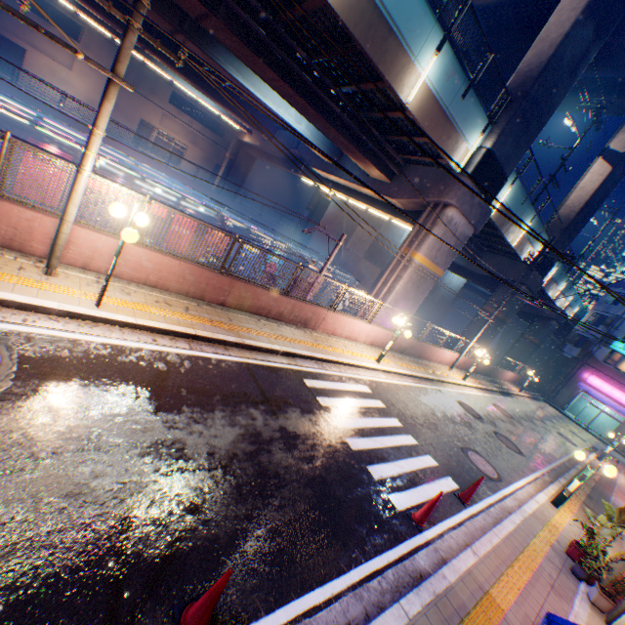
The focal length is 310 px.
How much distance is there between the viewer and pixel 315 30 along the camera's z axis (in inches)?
440

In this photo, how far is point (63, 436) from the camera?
4.15m

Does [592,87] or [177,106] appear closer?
[592,87]

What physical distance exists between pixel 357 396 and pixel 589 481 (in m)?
14.1

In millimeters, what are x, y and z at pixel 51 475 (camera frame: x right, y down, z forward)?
(-3083, 1919, 3688)

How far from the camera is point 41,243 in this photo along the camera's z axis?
687 centimetres

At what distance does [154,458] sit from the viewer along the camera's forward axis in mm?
4559

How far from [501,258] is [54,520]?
30.2 metres

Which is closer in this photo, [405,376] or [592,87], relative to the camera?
[405,376]

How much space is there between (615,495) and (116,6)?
40.7m

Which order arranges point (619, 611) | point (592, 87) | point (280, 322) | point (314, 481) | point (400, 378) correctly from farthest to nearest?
point (592, 87) → point (400, 378) → point (280, 322) → point (619, 611) → point (314, 481)

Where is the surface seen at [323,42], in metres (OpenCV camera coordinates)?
(0.42, -10.17, 11.77)

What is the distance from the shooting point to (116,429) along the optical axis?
15.2 feet

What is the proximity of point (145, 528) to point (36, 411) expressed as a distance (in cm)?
221

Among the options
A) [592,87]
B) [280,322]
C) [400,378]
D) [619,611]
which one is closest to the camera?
[619,611]

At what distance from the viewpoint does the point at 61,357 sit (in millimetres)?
5234

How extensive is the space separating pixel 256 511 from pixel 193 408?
84.5 inches

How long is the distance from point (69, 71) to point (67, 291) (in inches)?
1782

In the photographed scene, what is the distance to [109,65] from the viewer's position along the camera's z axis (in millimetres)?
36719

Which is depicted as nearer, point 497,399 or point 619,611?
point 619,611

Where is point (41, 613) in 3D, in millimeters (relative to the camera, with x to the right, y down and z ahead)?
(-2373, 2638, 2736)

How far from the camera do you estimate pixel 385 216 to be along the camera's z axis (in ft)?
68.0

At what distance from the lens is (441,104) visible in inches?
516
